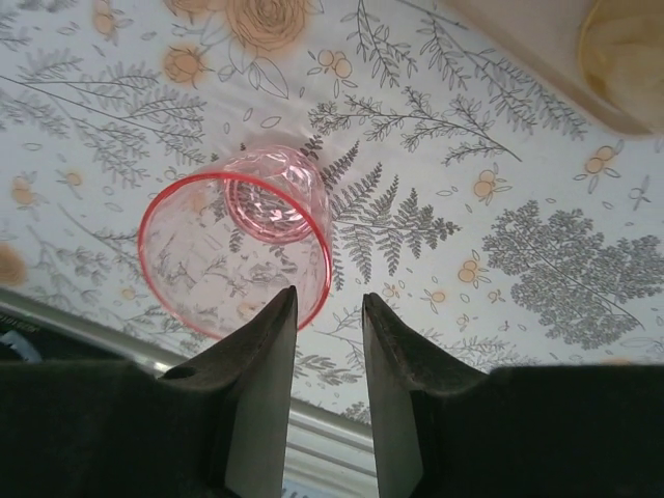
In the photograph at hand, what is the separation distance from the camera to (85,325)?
0.321 metres

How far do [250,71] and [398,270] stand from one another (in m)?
0.150

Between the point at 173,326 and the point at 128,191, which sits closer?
the point at 128,191

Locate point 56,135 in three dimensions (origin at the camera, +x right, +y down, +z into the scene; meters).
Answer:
(-0.170, -0.069, 0.247)

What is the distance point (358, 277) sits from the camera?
10.85 inches

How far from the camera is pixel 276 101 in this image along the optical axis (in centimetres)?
22.7

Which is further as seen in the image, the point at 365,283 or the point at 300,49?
the point at 365,283

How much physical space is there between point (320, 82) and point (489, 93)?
91mm

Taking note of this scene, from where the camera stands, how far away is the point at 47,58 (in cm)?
22.7

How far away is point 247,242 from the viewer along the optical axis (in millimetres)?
270

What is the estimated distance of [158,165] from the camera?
251mm

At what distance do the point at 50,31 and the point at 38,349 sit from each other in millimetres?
235

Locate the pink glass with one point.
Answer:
(237, 255)

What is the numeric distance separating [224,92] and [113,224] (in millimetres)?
121

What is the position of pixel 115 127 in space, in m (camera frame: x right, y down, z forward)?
(-0.130, -0.072, 0.242)

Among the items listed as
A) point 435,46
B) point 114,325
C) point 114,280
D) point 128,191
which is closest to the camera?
point 435,46

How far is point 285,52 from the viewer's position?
0.215m

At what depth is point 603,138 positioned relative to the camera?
0.221 metres
